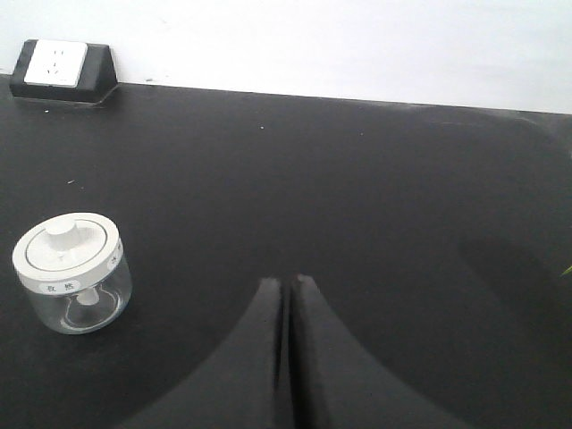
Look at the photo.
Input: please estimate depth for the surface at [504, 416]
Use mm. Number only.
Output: 343
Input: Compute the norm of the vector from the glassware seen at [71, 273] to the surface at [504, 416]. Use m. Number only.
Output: 0.350
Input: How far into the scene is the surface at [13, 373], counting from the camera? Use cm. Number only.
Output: 35.8
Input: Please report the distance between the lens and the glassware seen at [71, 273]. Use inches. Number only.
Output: 13.2
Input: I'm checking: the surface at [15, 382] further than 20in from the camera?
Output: no
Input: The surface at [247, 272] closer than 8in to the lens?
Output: no
